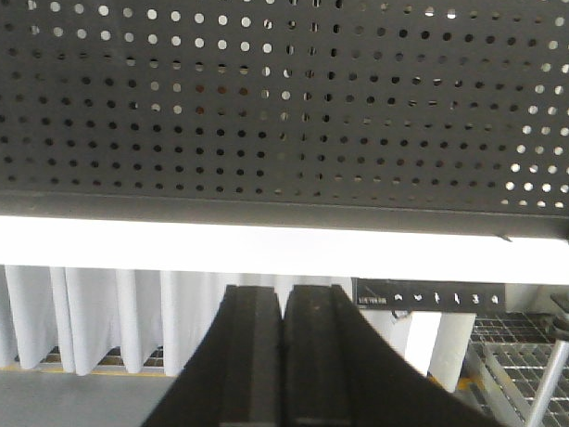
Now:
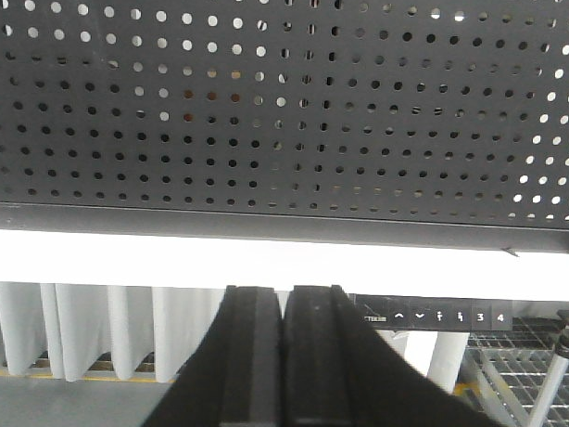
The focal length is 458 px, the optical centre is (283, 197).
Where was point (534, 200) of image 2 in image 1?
[525, 188]
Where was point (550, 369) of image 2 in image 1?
[551, 361]
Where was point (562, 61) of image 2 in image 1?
[549, 56]
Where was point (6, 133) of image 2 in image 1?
[31, 125]
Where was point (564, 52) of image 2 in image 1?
[551, 47]
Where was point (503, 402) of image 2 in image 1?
[506, 395]
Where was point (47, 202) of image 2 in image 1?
[68, 191]
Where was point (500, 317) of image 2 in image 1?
[494, 299]
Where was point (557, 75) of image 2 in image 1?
[544, 69]
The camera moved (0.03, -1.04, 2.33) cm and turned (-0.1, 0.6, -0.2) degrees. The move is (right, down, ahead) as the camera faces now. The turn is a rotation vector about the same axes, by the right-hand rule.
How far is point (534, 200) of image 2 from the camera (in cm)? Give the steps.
Same point in image 1: (525, 188)
Lens distortion: small
Without the rotation = (525, 188) rotated by (0.1, -0.6, 0.2) degrees = (519, 188)
Parallax in x = 519 - 534 = -15 px
Pixels from centre = 519 - 283 = 236 px
Depth = (focal length * move right - pixels from centre * move ahead) / parallax = (458 * 0.03 - 236 * 2.33) / (-15) = (13.74 - 549.88) / (-15) = -536.14 / (-15) = 35.7 cm
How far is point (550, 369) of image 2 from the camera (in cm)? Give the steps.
Same point in image 1: (551, 361)
Lens distortion: small
Without the rotation = (551, 361) rotated by (0.1, -0.6, 0.2) degrees = (544, 360)
Parallax in y = 360 - 369 = -9 px, too small to triangulate
Estimated depth ≈ 82.4 cm
